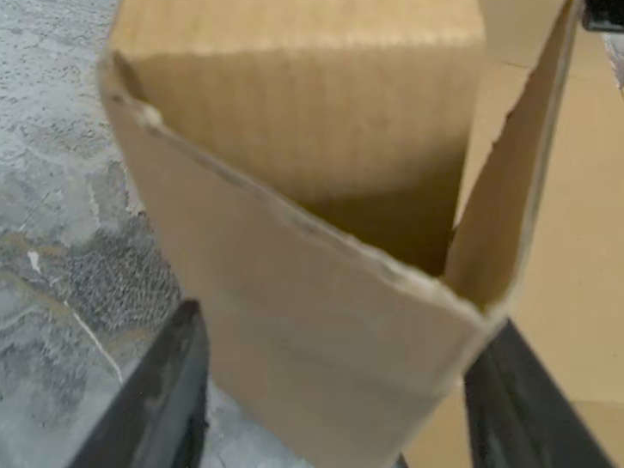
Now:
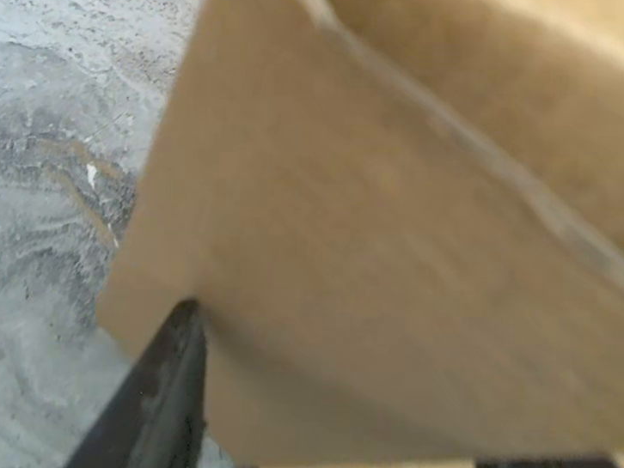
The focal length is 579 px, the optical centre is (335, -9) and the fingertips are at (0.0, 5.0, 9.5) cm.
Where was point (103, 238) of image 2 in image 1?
[63, 316]
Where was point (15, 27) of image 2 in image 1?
out of view
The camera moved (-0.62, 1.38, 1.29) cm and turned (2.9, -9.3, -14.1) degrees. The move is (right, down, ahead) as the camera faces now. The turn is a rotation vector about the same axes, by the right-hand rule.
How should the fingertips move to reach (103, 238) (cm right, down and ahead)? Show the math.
In image 1: (63, 316)
Lens distortion: small, but non-square pixels can throw off triangulation
Estimated depth ≈ 17.6 cm
Right of the camera ≈ -7.0 cm
Down from the camera ≈ 7.0 cm
From the fingertips = (right, down, depth) − fingertips = (-7.0, 7.0, 17.6) − (0.0, 5.0, 9.5) = (-7.0, 2.0, 8.1) cm
Between the fingers? no
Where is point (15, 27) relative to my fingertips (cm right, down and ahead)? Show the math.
In image 1: out of view, so can't triangulate
Estimated depth ≈ 20.8 cm
Right of the camera = (x − centre x) × depth / focal length = (15 − 335) × 20.8 / 579 = -11.5 cm
Down from the camera = (y − centre y) × depth / focal length = (27 − (-9)) × 20.8 / 579 = 1.3 cm
From the fingertips = (right, down, depth) − fingertips = (-11.5, 1.3, 20.8) − (0.0, 5.0, 9.5) = (-11.5, -3.7, 11.3) cm
Between the fingers? no
